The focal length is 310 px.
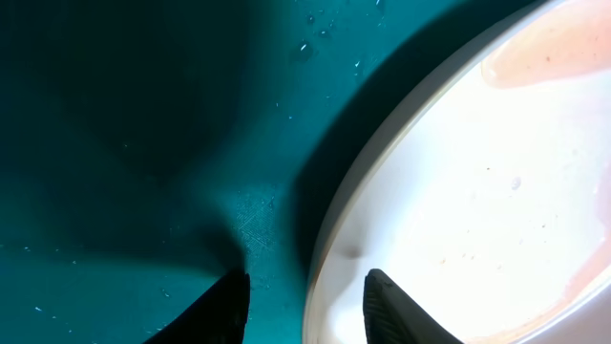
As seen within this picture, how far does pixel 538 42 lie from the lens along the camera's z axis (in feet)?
0.266

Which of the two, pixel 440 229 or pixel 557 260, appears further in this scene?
pixel 557 260

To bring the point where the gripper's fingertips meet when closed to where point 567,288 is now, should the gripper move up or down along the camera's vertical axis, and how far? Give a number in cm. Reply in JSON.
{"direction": "down", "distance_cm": 2.3}

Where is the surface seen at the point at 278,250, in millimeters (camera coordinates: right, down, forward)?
(-9, 23, 94)

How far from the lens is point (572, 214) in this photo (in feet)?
0.403

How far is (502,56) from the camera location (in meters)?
0.080

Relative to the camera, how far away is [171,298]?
9.4 cm

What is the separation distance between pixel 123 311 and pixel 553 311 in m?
0.197

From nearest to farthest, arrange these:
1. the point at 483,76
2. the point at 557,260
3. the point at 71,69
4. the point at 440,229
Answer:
1. the point at 71,69
2. the point at 483,76
3. the point at 440,229
4. the point at 557,260

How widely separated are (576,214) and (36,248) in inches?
7.17

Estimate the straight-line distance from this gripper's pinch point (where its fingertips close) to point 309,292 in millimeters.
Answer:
6

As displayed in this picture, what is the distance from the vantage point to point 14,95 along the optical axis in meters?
0.061

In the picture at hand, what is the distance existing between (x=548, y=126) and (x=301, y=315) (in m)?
0.102

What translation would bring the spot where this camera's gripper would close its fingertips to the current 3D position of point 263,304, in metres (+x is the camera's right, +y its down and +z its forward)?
(-0.014, 0.010, 0.007)

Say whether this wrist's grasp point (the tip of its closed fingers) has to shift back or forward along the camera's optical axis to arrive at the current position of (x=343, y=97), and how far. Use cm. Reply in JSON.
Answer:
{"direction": "back", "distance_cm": 2.0}

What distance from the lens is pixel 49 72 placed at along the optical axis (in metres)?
0.060

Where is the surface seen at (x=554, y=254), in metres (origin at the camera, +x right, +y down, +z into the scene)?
(0.107, 0.035, 0.133)

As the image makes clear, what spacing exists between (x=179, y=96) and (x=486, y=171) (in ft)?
0.302

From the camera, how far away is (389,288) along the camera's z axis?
0.256 feet

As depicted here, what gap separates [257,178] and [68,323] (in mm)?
71

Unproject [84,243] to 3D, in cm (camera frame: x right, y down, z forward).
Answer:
(-5.7, 1.8, 7.9)

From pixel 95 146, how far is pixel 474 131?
9.8 cm

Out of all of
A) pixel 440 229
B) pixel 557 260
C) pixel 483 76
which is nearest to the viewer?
pixel 483 76

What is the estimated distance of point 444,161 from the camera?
0.298 ft

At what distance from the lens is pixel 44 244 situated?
76mm

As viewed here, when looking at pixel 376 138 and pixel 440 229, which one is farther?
pixel 440 229
